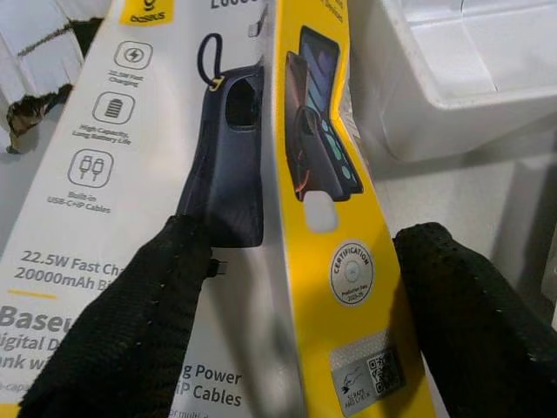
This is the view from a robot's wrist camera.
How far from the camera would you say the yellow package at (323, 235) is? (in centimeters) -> 8.3 centimeters
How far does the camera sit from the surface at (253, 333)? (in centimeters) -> 10.0 centimeters
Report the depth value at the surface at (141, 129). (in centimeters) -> 12.5 centimeters
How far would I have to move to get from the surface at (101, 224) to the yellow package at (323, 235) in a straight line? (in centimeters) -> 7.2 centimeters
